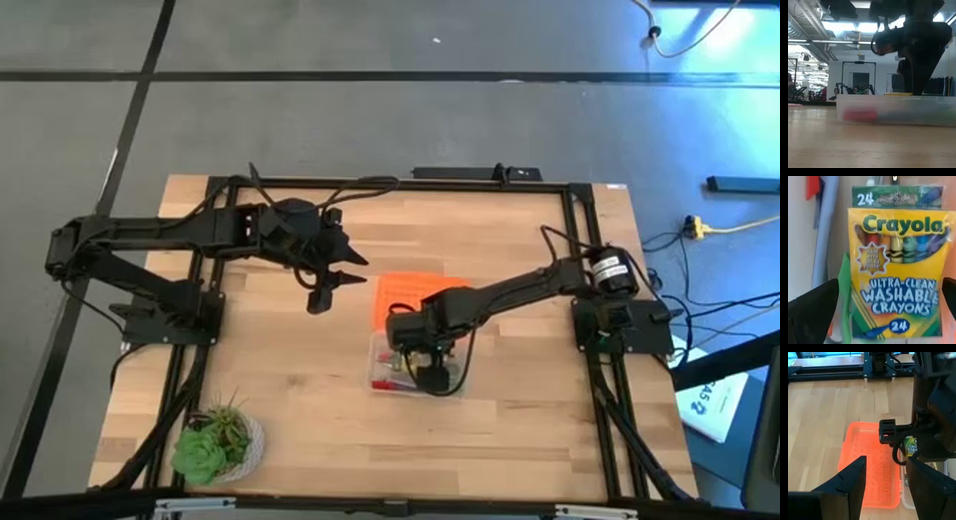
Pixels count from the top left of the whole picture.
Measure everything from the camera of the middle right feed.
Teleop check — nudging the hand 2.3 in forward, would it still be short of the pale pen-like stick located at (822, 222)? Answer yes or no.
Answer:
No
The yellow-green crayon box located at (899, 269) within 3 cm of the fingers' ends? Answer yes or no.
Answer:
Yes
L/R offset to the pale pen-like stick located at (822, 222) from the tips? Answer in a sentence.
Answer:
The off-center distance of the pale pen-like stick located at (822, 222) from the gripper centerline is 57 mm left.
